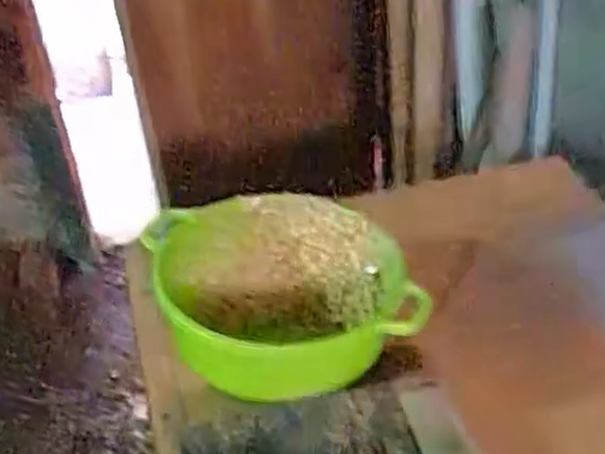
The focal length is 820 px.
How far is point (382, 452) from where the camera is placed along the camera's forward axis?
607 millimetres

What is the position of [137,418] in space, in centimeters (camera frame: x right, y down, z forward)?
(-36.8, 42.8, 184.5)

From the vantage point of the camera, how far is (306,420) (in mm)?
637

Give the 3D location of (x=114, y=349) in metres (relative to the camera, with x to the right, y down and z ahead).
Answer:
(-0.473, 0.307, 2.073)

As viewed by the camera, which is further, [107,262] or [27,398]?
[107,262]

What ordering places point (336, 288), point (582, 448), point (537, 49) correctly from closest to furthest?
1. point (582, 448)
2. point (336, 288)
3. point (537, 49)

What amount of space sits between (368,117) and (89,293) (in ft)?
4.618

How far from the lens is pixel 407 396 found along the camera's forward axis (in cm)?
65.9

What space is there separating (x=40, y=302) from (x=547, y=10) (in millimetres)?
1457

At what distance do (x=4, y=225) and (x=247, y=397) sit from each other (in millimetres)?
1594

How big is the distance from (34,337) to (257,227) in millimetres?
1438

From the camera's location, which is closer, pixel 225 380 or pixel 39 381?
pixel 225 380

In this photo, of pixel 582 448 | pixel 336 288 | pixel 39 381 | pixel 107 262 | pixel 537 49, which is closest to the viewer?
pixel 582 448

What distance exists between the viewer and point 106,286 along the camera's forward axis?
215.9 centimetres

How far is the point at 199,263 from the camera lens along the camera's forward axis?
767 millimetres

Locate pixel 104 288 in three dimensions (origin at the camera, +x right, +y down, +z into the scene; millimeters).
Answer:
(-514, 161, 2150)

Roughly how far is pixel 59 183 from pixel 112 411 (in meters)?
0.578

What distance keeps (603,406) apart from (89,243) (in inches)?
67.00

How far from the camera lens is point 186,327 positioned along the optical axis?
63.6 centimetres

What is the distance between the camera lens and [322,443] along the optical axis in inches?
24.35

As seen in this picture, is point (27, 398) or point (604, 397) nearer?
point (604, 397)

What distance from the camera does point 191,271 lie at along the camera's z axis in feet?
2.504

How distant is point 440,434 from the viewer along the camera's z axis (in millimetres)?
613
